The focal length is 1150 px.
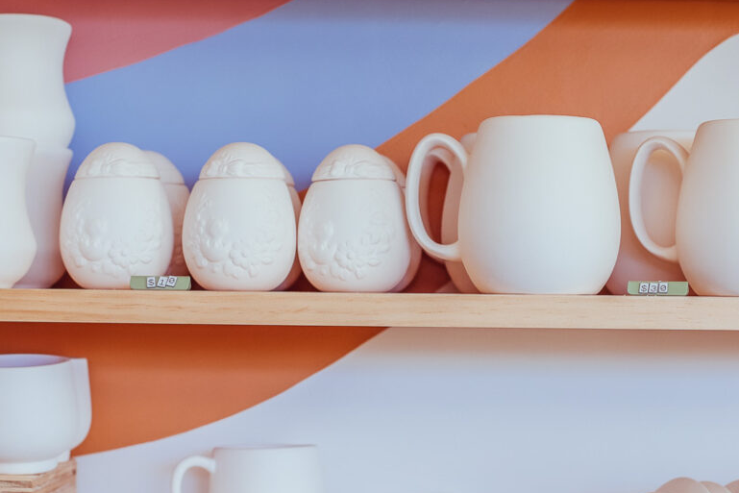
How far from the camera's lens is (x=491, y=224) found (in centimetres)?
105

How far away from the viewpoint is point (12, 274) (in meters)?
1.15

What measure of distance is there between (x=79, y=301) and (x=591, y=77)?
622 millimetres

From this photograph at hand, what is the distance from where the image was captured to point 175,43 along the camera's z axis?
4.41 feet

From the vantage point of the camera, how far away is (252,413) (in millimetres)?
1314

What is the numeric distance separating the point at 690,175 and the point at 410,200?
264mm

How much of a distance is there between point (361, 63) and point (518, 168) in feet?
1.11

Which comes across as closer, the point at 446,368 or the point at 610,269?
the point at 610,269

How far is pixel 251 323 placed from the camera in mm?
1069

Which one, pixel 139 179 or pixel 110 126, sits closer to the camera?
pixel 139 179

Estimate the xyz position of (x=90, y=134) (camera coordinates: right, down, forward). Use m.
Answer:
(-0.32, -0.13, 1.35)

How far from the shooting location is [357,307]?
3.43ft

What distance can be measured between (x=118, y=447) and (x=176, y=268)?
9.9 inches

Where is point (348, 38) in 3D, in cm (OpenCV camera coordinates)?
(-2, -24, 133)

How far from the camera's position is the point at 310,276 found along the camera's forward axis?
1.12 m

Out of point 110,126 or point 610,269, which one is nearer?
point 610,269

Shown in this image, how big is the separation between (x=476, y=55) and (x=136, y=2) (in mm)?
395

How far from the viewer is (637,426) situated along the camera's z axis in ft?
4.23

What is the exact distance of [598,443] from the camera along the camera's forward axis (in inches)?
50.8

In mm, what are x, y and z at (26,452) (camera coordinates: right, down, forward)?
(-348, 209, 1165)

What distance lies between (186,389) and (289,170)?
278 mm
